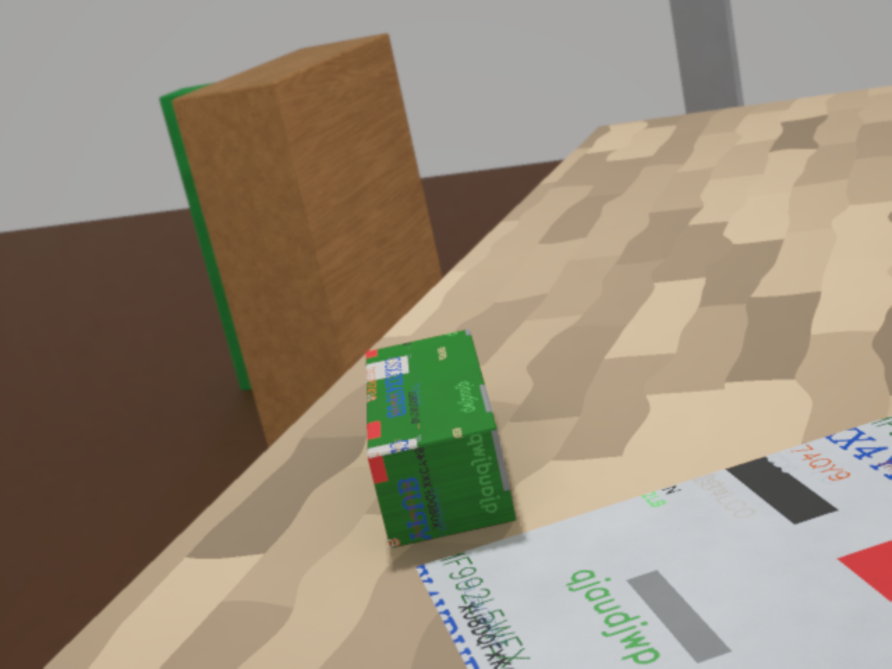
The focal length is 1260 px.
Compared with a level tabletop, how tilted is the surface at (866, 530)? ~0 degrees
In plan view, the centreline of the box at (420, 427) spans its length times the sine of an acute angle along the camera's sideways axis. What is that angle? ~0 degrees
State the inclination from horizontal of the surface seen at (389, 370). ~0 degrees
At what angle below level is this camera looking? ~19 degrees
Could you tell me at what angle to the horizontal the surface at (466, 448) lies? ~90 degrees
